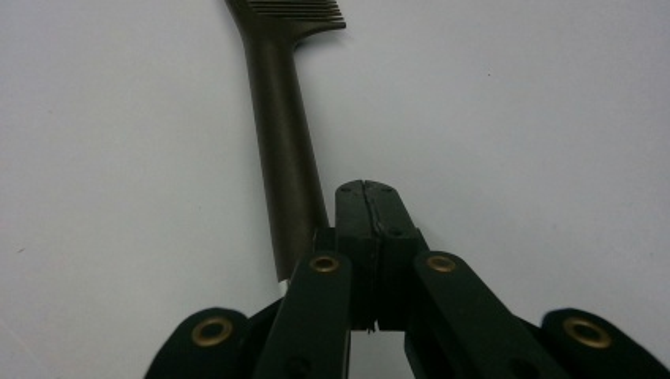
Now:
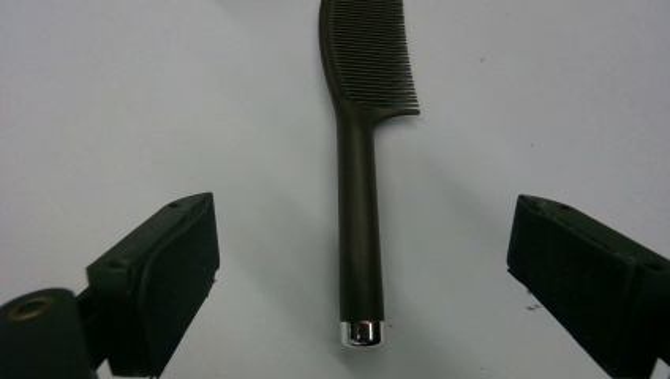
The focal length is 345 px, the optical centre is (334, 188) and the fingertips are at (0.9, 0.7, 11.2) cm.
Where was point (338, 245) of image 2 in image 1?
[264, 187]
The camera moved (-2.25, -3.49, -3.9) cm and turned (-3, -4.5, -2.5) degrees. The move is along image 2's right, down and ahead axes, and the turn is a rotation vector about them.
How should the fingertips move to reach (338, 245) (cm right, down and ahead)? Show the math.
In image 1: (264, 187)
Lens distortion: small
Corrected for the turn = (264, 187) rotated by (3, 4.5, 2.5) degrees = (292, 167)
Shift in y = 167 - 245 = -78 px
Pixels from centre = 167 - 188 = -21 px
Depth = (focal length * move down - pixels from centre * move ahead) / shift = (345 * (-3.49) - (-21) * (-3.9)) / (-78) = (-1204.05 - 81.9) / (-78) = -1285.95 / (-78) = 16.5 cm
Right of the camera = (x - centre x) * depth / focal length = (338 - 334) * 16.5 / 345 = 0.2 cm
Down from the camera = (y - centre y) * depth / focal length = (245 - 188) * 16.5 / 345 = 2.7 cm
From the fingertips = (right, down, depth) - fingertips = (0.2, 2.7, 16.5) - (0.9, 0.7, 11.2) = (-0.7, 2.0, 5.3) cm
Is that point where the fingertips would close? no
